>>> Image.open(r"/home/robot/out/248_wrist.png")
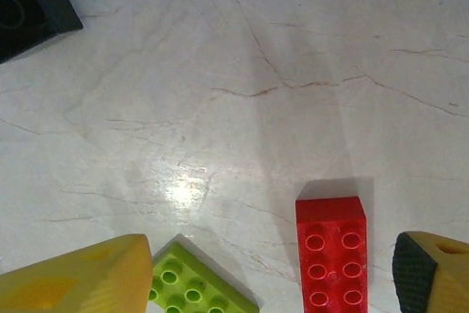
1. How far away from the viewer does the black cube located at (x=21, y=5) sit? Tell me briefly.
14.2cm or so.
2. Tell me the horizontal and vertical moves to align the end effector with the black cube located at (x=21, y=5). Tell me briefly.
Move 9.5cm to the left and 4.6cm up to align with the black cube located at (x=21, y=5).
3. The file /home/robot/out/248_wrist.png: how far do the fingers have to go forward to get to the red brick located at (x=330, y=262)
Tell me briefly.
About 5.8cm.
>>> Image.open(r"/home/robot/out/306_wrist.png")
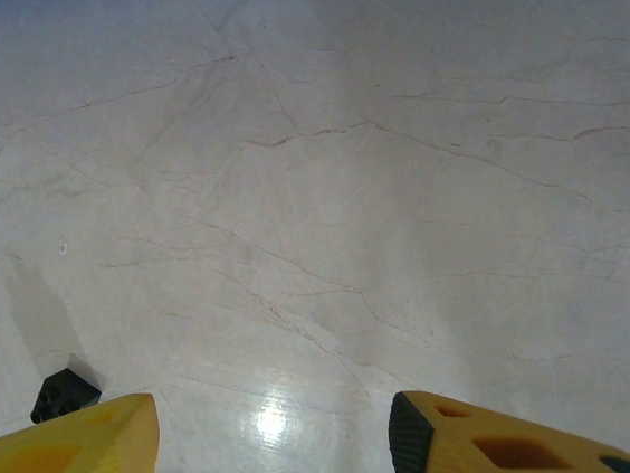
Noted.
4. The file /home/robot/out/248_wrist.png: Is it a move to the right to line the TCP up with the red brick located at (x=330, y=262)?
Yes.
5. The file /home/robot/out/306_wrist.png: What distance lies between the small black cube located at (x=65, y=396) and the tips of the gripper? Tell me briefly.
I'd put it at 22.9cm.
